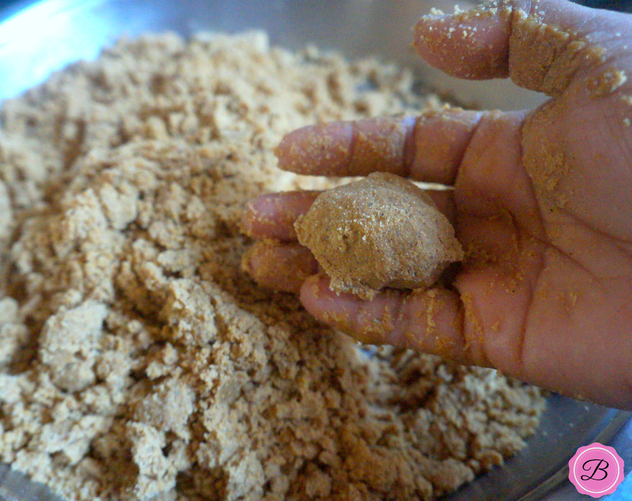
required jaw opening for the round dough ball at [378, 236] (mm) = 56
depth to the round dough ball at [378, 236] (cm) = 20.1
